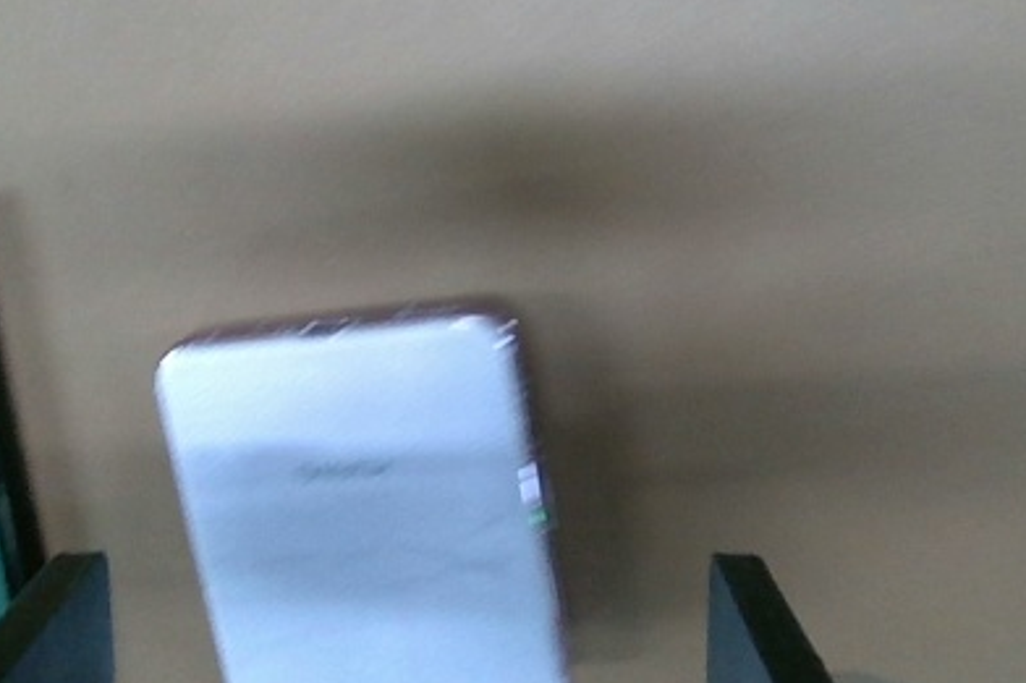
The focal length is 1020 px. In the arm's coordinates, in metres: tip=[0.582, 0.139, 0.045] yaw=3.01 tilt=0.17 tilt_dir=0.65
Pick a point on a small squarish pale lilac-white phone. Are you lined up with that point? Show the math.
Small squarish pale lilac-white phone: at (359, 503)
Where the gripper would land: (445, 465)
Gap right in the picture: about -0.019 m
Gap up in the picture: about -0.010 m
Picture right, in the arm's axes = (cos(yaw), sin(yaw)) = (cos(3.01), sin(3.01)) = (-0.991, 0.131)
Picture up, in the arm's axes = (-sin(yaw), cos(yaw)) = (-0.131, -0.991)
Move = gap right * picture right + gap up * picture up = -0.019 * (-0.991, 0.131) + (-0.010) * (-0.131, -0.991) = (0.020, 0.007) m
New position = tip + move = (0.582, 0.139) + (0.020, 0.007) = (0.602, 0.146) m
Distance to move = sqrt(0.020^2 + 0.007^2) = 0.021 m
Lined up (within 0.02 m)? 0.021 >= 0.02, so no
